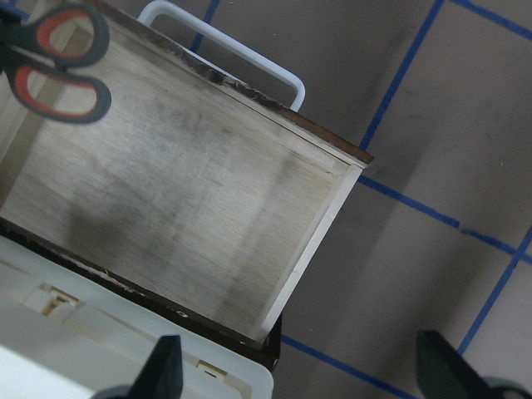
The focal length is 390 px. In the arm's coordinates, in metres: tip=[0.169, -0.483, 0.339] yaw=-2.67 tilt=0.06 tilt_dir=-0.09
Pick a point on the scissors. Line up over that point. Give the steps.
Scissors: pixel (32, 37)
Where the gripper would land: (294, 243)
Gap right in the image ≈ -0.187 m
Gap up in the image ≈ 0.172 m
Image right, in the arm's axes = (cos(yaw), sin(yaw)) = (cos(-2.67), sin(-2.67)) = (-0.891, -0.454)
Image up, in the arm's axes = (-sin(yaw), cos(yaw)) = (0.454, -0.891)
Move = gap right × image right + gap up × image up = -0.187 × (-0.891, -0.454) + 0.172 × (0.454, -0.891) = (0.245, -0.068) m
Target = tip + move = (0.169, -0.483) + (0.245, -0.068) = (0.414, -0.551) m
Length of the move = √(0.245² + (-0.068)²) = 0.254 m
Lined up already (within 0.02 m)? 0.254 ≥ 0.02, so no
